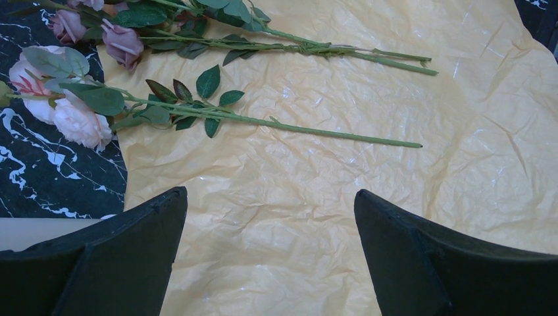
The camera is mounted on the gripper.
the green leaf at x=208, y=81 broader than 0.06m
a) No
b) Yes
a
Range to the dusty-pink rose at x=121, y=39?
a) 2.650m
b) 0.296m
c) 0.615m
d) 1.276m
b
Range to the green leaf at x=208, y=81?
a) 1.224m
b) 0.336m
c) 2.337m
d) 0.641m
b
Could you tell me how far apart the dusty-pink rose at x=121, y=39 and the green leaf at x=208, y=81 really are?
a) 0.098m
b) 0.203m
a
